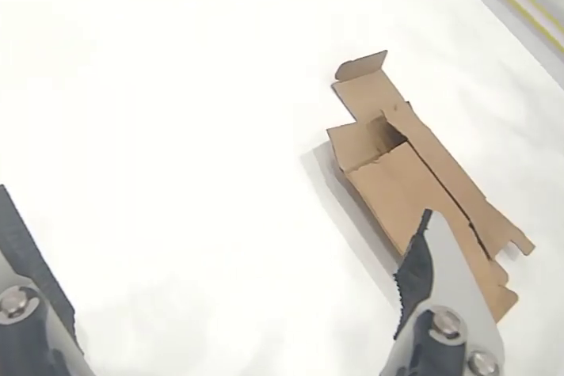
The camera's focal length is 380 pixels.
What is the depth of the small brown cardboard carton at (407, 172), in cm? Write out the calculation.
Real size ~ 22.8 cm
Endpoints: (335, 77), (510, 307)
Size in pixels = sqrt((510 - 335)**2 + (307 - 77)**2) = 289 px
Distance from the camera = focal length * real size / size in pixels = 380 * 22.8 / 289 = 30.0 cm
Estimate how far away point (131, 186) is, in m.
0.226
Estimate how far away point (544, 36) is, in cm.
237.8
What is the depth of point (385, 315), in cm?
25.2
